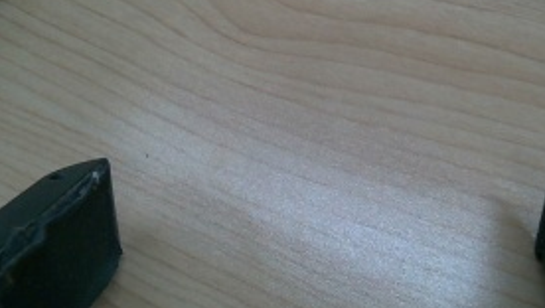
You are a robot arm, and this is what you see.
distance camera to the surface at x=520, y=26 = 12cm
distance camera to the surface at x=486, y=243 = 10cm
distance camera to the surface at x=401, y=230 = 10cm
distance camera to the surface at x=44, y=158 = 11cm
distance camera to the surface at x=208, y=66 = 12cm
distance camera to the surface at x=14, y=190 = 11cm
